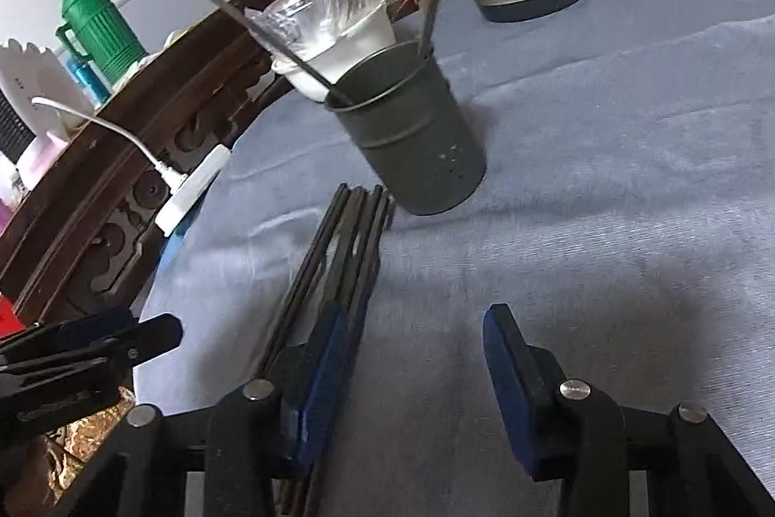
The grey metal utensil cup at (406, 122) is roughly 7 cm across.
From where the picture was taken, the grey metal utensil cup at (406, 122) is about 24 cm away.
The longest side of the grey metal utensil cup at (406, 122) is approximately 13 cm.
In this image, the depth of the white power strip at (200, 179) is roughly 51 cm.
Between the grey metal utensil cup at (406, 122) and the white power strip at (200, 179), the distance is 40 cm.
